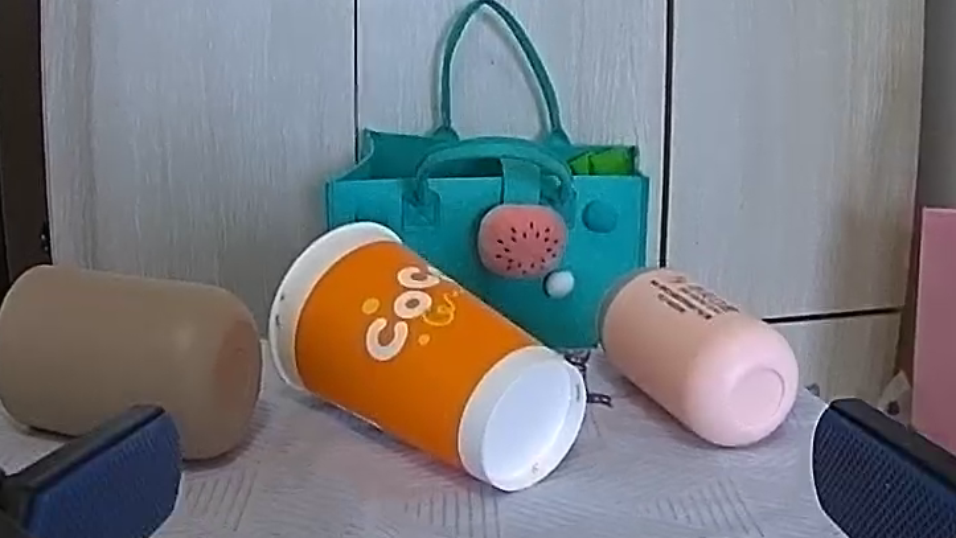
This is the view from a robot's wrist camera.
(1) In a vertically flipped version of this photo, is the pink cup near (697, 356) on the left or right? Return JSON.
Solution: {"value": "right"}
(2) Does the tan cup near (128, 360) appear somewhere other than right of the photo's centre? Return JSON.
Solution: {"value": "yes"}
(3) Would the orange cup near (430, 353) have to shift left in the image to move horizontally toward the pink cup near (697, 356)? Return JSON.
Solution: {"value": "no"}
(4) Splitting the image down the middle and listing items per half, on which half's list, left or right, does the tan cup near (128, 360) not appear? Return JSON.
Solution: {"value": "right"}
